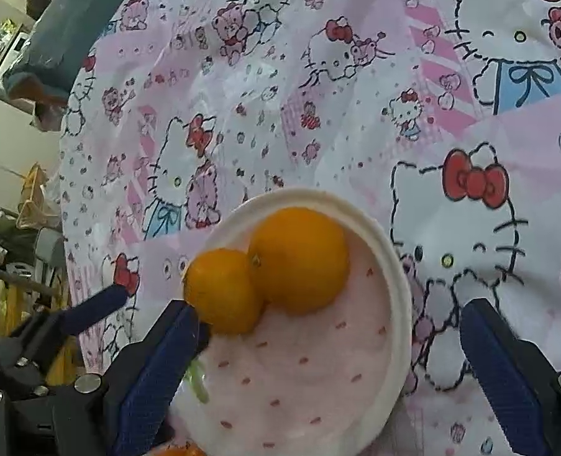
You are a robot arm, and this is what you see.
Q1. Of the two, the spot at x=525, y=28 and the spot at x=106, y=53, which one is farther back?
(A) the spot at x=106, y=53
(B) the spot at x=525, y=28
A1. (A) the spot at x=106, y=53

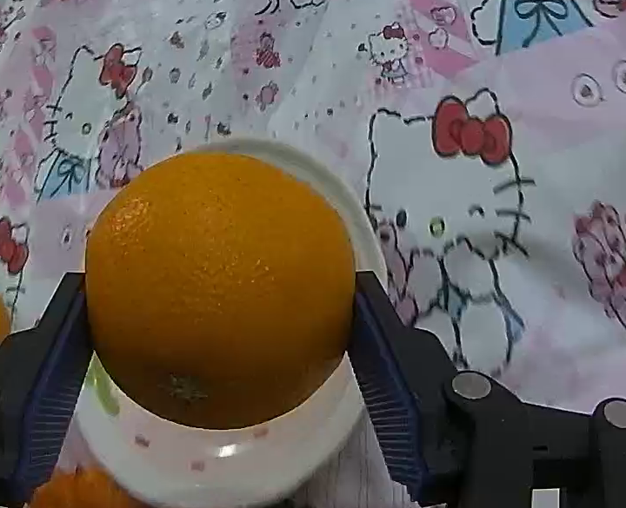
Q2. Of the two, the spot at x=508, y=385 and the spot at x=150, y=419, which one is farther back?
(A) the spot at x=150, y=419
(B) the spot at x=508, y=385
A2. (A) the spot at x=150, y=419

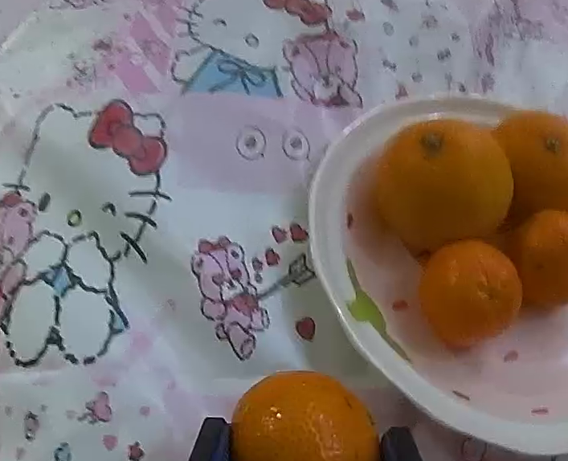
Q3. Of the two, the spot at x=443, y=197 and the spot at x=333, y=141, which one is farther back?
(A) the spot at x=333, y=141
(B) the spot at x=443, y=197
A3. (A) the spot at x=333, y=141

